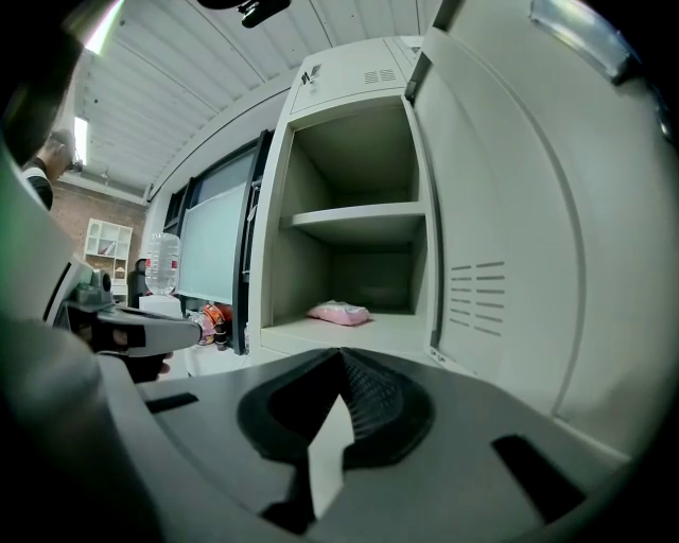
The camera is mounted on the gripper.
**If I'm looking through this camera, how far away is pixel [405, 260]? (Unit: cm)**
55.8

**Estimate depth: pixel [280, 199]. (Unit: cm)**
27.4

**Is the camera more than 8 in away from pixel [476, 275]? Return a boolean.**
false

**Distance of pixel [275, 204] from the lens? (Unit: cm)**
26.3

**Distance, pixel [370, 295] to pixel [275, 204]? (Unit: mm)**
454

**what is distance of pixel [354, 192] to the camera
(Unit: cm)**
61.9

